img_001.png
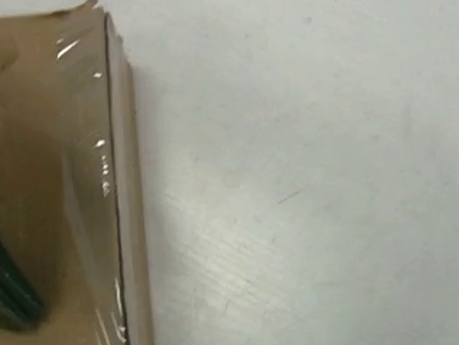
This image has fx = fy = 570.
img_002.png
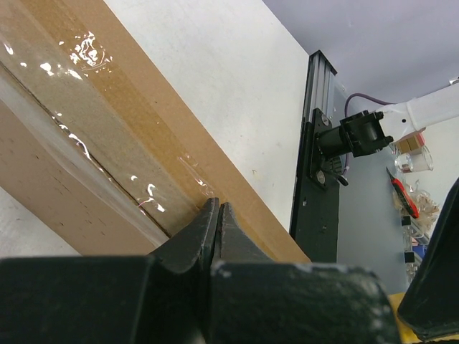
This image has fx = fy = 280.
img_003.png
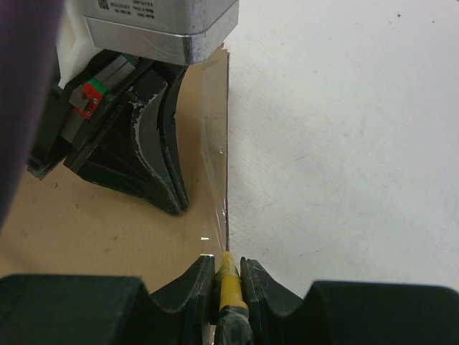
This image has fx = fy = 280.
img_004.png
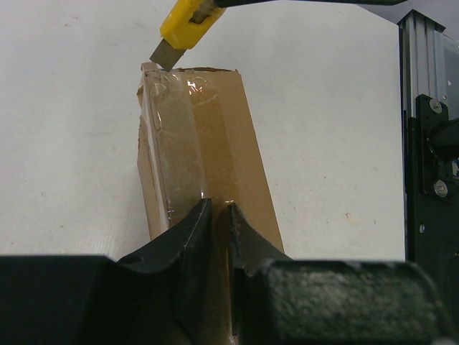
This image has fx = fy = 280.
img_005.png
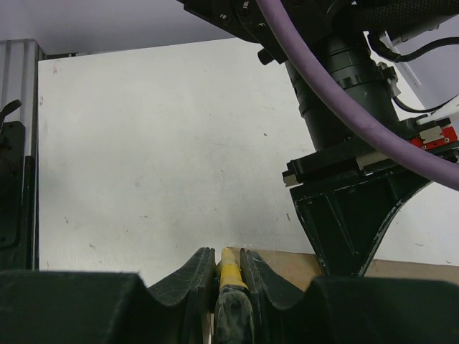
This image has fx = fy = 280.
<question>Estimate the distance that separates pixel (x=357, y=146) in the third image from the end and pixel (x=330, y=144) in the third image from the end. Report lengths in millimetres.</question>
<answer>30 millimetres</answer>
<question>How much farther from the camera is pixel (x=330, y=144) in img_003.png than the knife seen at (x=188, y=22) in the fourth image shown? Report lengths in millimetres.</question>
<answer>160 millimetres</answer>
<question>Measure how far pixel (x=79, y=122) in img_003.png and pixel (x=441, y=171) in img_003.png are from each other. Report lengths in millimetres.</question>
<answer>334 millimetres</answer>
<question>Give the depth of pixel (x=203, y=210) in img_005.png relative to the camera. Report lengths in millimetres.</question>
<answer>408 millimetres</answer>
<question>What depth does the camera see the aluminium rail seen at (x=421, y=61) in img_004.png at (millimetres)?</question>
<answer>551 millimetres</answer>
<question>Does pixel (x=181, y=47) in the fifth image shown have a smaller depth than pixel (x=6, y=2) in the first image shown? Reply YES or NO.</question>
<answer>NO</answer>
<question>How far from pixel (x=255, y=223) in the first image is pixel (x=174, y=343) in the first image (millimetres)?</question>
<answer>73 millimetres</answer>
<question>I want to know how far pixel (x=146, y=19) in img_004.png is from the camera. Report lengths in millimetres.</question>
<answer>380 millimetres</answer>
